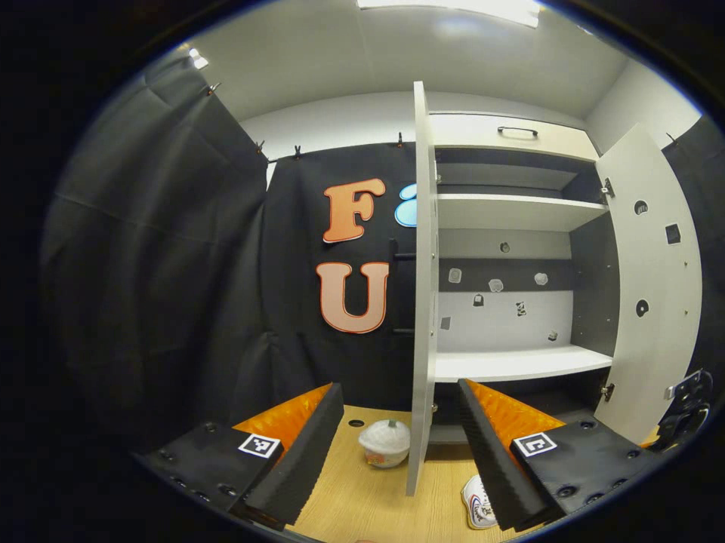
[request] Where along the depth axis is the spot at pixel x=205, y=242, counting from the camera?
1. 78 centimeters
2. 44 centimeters
[reply] 1
[request] Where along the depth axis is the spot at pixel x=269, y=180, counting from the camera?
1. 57 centimeters
2. 116 centimeters
3. 14 centimeters
4. 28 centimeters
[reply] 2
[request] depth from camera for the spot at pixel x=399, y=396
1. 55 centimeters
2. 89 centimeters
3. 33 centimeters
[reply] 2
[request] Distance, the spot at pixel x=205, y=242 to the spot at pixel x=340, y=254?
1. 14 centimeters
2. 57 centimeters
3. 29 centimeters
4. 7 centimeters
[reply] 2
